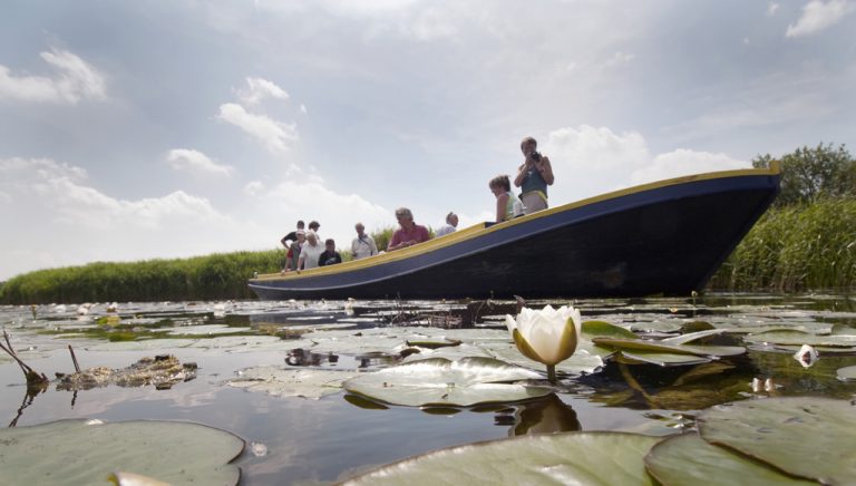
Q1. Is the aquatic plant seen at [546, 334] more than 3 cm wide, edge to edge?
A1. Yep

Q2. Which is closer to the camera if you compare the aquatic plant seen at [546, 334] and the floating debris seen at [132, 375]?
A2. The aquatic plant

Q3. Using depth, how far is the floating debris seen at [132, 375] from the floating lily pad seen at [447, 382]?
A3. 46.2 cm

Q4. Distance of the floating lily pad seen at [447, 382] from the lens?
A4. 68.5 cm

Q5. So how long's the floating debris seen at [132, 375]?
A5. 19.9 cm

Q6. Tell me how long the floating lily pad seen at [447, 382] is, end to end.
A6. 25.2 cm

